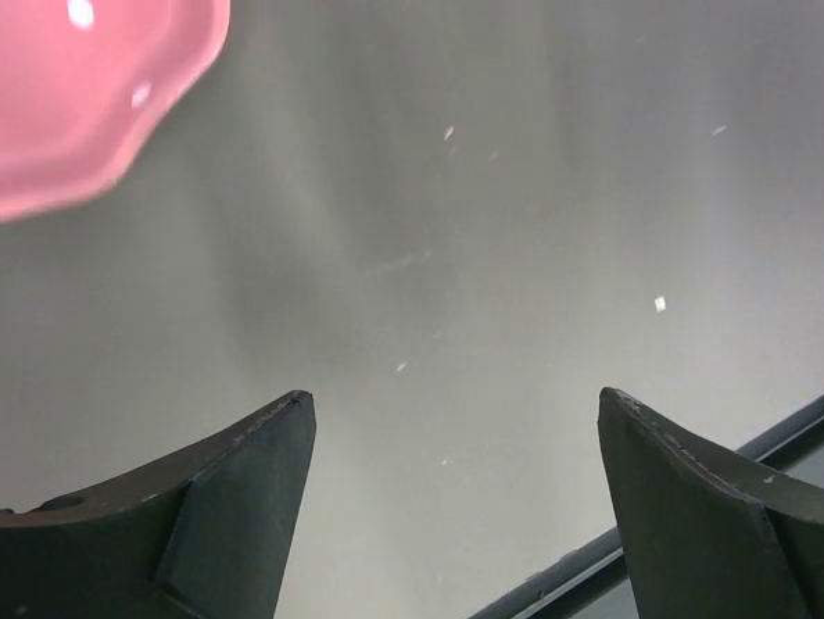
how much do we shift the wrist sideways to center the fingers on the pink plate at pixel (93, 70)
[cm] Answer in JSON. Count left as positive. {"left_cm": 9.9}
Determine if the end effector, advanced 4 centimeters along its pointing direction, would still be short of the pink plate. Answer in JSON. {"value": true}
